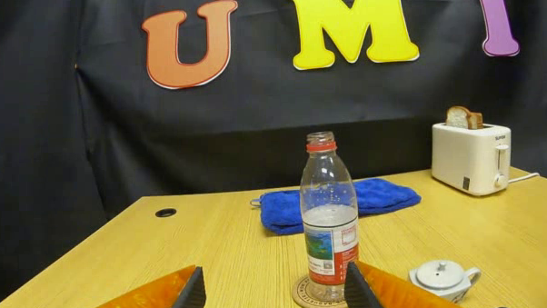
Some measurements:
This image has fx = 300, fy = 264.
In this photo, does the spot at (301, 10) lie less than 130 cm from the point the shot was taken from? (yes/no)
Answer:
Yes
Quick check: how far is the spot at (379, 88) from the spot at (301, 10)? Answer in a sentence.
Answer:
My estimate is 31.3 cm.
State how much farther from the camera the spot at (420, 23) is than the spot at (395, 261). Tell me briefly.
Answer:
Around 27.9 cm, I think.
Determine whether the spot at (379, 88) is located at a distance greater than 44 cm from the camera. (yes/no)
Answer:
Yes
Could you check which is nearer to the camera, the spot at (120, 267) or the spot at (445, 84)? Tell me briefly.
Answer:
The spot at (120, 267).
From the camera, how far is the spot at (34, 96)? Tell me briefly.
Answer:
Depth: 56.4 cm.
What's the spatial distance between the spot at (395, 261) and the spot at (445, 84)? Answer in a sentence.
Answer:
The distance is about 57.2 cm.
